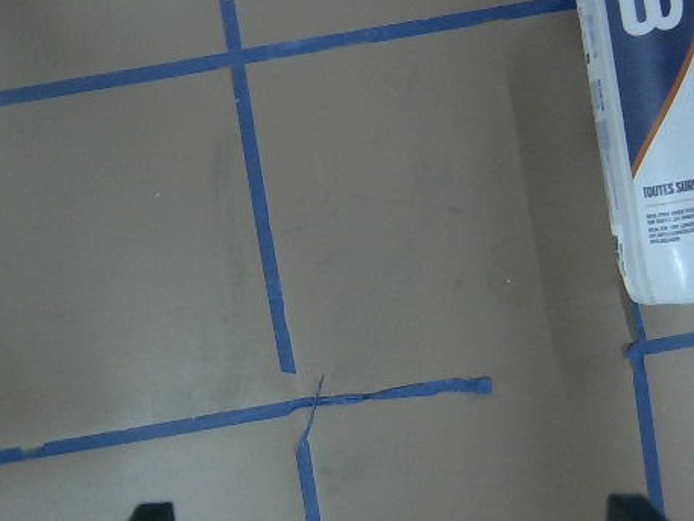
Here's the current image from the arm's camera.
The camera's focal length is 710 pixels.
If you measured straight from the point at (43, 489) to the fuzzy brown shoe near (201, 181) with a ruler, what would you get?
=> not found
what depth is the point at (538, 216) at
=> 48.7 centimeters
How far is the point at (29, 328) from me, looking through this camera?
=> 47.8 centimeters
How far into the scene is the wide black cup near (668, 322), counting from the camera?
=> not found
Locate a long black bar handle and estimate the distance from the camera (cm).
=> not found
